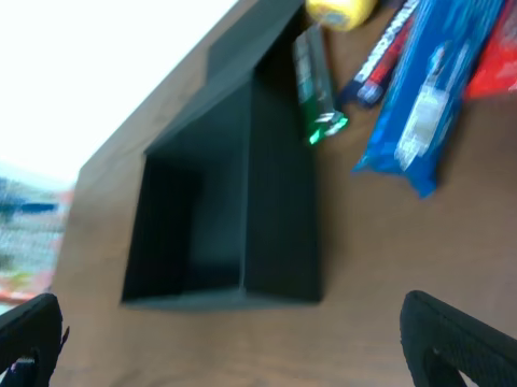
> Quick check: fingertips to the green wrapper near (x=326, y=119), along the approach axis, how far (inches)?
about 8.9 inches
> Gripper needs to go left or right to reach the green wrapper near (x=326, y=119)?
right
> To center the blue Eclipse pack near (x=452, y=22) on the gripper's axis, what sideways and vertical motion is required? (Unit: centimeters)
right 13.7 centimeters and up 7.8 centimeters
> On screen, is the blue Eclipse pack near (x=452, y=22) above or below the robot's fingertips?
above
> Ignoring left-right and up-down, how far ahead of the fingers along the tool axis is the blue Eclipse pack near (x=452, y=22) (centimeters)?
about 16.5 centimeters
